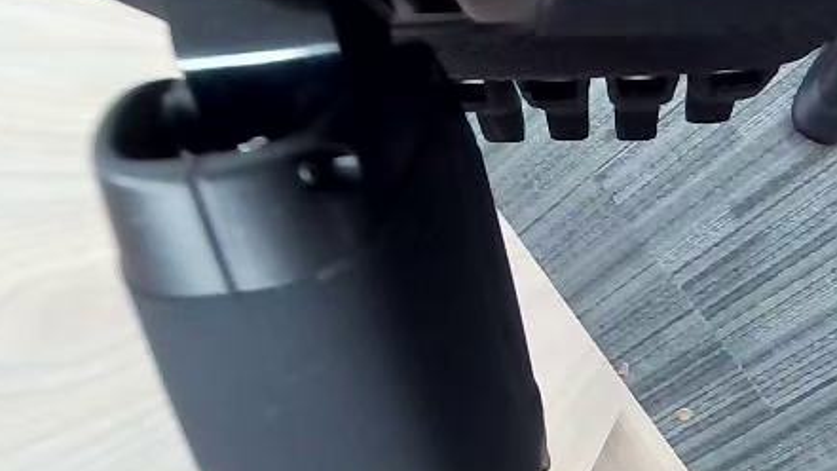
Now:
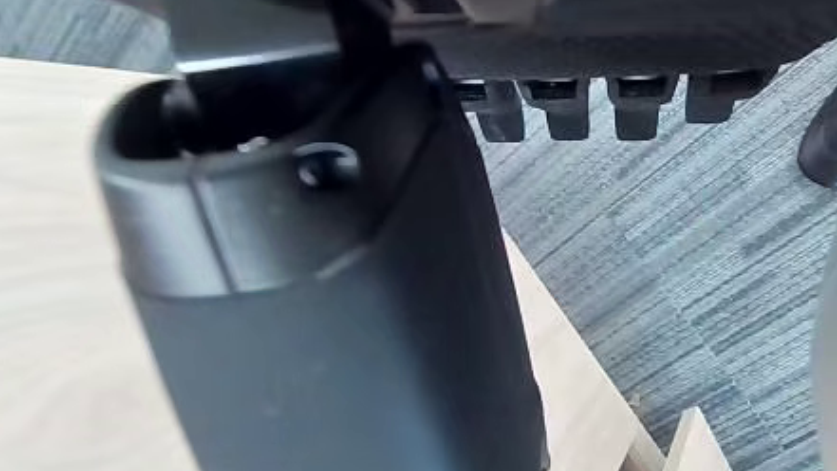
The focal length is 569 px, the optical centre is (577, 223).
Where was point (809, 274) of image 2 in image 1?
[799, 234]
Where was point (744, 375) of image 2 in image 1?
[735, 338]
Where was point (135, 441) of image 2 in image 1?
[94, 350]
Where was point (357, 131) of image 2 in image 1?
on the gripper
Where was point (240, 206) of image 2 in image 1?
moved
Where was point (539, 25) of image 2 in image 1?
on the gripper
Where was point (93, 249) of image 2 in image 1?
[51, 155]
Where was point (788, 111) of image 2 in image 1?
hidden
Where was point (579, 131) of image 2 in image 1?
on the gripper
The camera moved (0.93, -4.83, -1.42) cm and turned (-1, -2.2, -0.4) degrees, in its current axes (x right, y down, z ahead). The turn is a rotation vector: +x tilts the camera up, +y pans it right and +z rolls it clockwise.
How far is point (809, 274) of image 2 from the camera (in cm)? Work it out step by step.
Same point in image 1: (799, 234)
Lens distortion: small
With the camera's turn undone = (799, 234) rotated by (1, 2.2, 0.4) degrees = (824, 226)
Parallax in y = 226 - 274 = -48 px
Pixels from centre = 226 - 223 = 3 px
Depth = (focal length * move down - pixels from centre * move ahead) / parallax = (569 * (-4.83) - 3 * (-1.42)) / (-48) = (-2748.27 - (-4.26)) / (-48) = -2744.01 / (-48) = 57.2 cm
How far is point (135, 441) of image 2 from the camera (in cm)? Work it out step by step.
Same point in image 1: (94, 350)
Lens distortion: small
With the camera's turn undone = (94, 350) rotated by (1, 2.2, 0.4) degrees = (131, 333)
Parallax in y = 333 - 441 = -108 px
Pixels from centre = 333 - 223 = 110 px
Depth = (focal length * move down - pixels from centre * move ahead) / parallax = (569 * (-4.83) - 110 * (-1.42)) / (-108) = (-2748.27 - (-156.2)) / (-108) = -2592.07 / (-108) = 24.0 cm
